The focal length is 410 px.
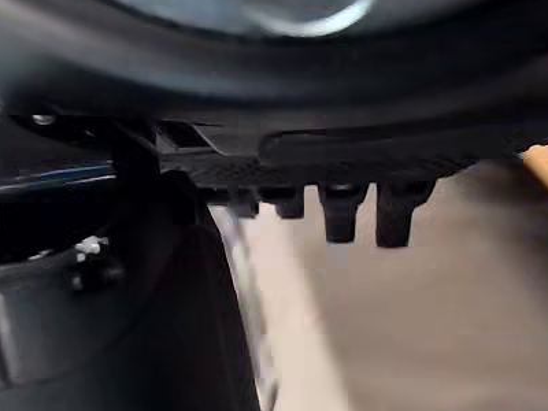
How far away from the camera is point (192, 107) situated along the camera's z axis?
0.05 m

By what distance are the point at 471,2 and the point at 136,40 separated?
0.125 feet

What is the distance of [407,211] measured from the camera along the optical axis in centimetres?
11.7

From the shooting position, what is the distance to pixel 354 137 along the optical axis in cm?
6.2

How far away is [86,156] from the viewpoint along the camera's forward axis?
0.187 ft

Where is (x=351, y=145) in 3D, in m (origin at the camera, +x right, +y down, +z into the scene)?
(0.012, -0.009, 0.064)

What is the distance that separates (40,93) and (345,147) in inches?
1.69

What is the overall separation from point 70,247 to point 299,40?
0.04 metres

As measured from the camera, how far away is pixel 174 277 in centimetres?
6.0

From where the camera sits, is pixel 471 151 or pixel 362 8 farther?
pixel 471 151

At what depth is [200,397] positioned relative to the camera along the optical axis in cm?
6.2

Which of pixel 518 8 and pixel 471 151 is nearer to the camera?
pixel 518 8

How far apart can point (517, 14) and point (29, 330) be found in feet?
0.22

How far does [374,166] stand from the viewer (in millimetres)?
78

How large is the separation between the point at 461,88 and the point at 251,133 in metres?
0.03

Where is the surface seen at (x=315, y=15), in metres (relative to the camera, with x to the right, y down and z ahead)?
(0.005, -0.021, 0.048)

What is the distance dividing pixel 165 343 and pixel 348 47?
4.6 centimetres

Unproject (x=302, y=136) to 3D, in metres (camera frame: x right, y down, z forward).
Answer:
(0.004, -0.010, 0.062)

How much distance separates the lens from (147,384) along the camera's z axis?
2.17 inches

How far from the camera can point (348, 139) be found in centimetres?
6.2

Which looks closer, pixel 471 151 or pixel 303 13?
pixel 303 13
